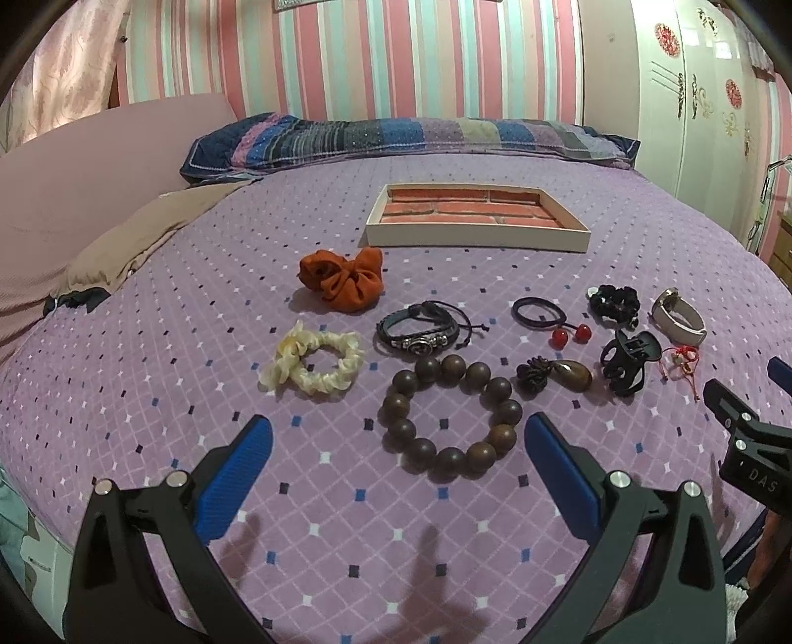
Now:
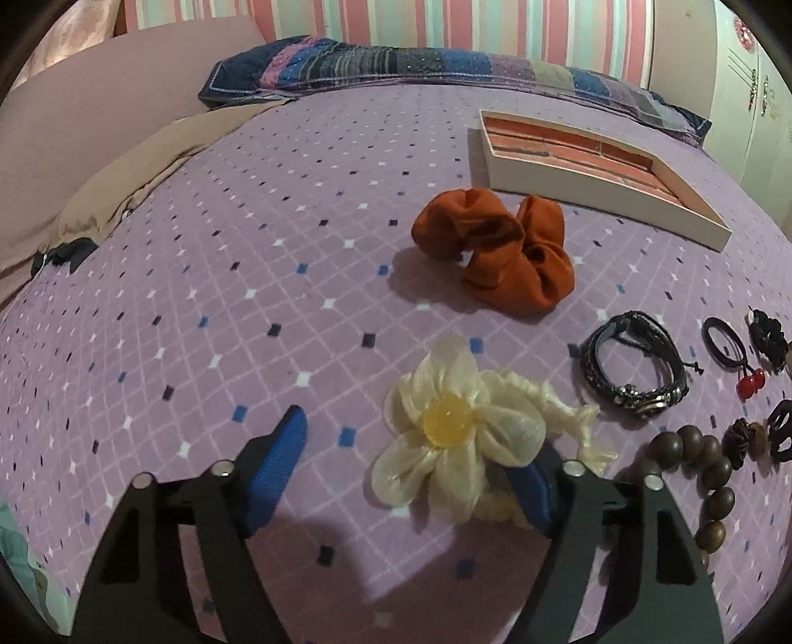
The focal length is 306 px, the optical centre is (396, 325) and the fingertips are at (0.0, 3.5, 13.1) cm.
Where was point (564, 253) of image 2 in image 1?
[374, 276]
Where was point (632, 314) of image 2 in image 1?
[426, 302]
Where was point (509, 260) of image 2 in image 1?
[336, 282]
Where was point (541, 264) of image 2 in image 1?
[357, 283]
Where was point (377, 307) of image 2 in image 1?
[280, 317]
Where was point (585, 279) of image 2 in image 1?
[405, 290]
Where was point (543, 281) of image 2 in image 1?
[358, 291]
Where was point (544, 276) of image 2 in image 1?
[358, 288]
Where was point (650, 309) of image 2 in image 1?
[452, 300]
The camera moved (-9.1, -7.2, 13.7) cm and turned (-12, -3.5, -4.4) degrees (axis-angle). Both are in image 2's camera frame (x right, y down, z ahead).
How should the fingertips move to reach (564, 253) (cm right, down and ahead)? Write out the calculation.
Match in image 1: (374, 276)
Lens distortion: too large to triangulate
Depth ~ 14.8 cm
Right of the camera ~ 9.3 cm
Down from the camera ~ -3.9 cm
From the fingertips = (right, down, depth) - fingertips = (9.3, -3.9, 14.8) - (0.0, 3.5, 13.1) = (9.3, -7.4, 1.7) cm
Would closing now pinch that exact spot? no
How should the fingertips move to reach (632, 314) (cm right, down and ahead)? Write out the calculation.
Match in image 1: (426, 302)
Lens distortion: too large to triangulate
Depth ~ 14.1 cm
Right of the camera ~ 13.9 cm
Down from the camera ~ -0.6 cm
From the fingertips = (right, down, depth) - fingertips = (13.9, -0.6, 14.1) - (0.0, 3.5, 13.1) = (13.9, -4.1, 1.0) cm
Would closing now pinch that exact spot? no
